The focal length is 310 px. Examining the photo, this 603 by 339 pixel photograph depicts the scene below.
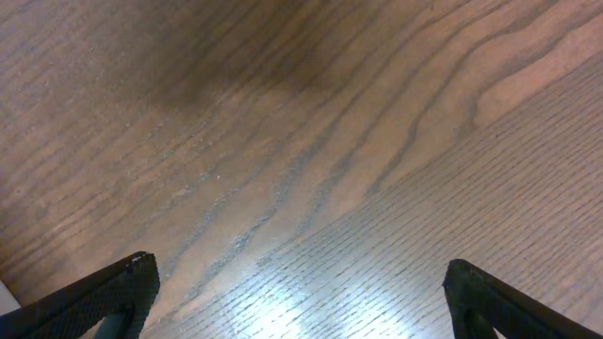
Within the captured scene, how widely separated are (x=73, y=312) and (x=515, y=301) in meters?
0.096

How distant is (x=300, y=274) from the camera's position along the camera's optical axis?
0.192 metres

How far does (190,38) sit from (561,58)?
8.63 inches

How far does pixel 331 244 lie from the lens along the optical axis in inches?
7.50

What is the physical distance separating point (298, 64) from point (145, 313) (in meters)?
0.143

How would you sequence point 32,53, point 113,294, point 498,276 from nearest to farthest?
point 113,294 → point 32,53 → point 498,276

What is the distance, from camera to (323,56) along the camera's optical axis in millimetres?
178

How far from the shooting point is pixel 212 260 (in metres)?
0.189

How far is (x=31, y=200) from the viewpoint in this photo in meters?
0.182

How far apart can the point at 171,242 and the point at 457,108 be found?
0.192 meters

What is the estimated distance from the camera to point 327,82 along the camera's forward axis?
179 millimetres

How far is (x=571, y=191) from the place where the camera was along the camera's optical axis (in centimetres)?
19.1

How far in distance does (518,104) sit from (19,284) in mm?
325

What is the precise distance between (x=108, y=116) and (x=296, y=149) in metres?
0.111

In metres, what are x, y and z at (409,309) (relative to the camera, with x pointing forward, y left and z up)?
(0.197, -0.072, -0.092)

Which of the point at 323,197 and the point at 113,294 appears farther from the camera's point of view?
the point at 323,197

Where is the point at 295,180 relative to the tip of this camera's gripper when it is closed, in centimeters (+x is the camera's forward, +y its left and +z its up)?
(9.1, 0.2, 2.8)

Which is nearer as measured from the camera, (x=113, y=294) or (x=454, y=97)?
(x=113, y=294)

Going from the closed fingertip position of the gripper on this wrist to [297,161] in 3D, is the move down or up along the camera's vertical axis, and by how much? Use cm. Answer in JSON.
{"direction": "up", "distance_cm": 3.9}

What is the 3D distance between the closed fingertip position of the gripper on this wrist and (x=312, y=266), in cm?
10.1

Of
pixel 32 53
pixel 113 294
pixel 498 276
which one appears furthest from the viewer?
pixel 498 276

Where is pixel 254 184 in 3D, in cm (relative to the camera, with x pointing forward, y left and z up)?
(18.5, 2.6, -1.0)

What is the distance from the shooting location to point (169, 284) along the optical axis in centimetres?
19.0

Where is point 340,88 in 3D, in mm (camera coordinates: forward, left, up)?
(180, -25, 47)

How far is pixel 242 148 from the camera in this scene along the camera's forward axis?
0.597 ft

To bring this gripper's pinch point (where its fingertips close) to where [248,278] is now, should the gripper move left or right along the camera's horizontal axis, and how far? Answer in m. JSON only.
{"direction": "left", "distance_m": 0.031}

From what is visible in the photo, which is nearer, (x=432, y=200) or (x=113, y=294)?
(x=113, y=294)
